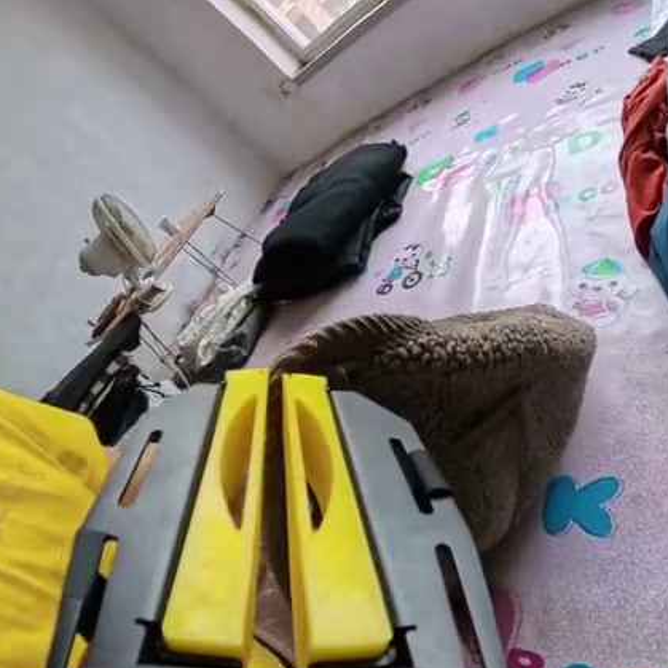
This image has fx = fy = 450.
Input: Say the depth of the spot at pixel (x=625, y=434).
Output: 0.433m
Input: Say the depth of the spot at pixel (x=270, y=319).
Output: 1.341m
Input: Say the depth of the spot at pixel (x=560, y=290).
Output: 0.644m
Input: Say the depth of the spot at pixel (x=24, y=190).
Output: 1.601m
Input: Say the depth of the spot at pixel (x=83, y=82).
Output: 1.901m
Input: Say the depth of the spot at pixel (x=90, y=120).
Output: 1.891m
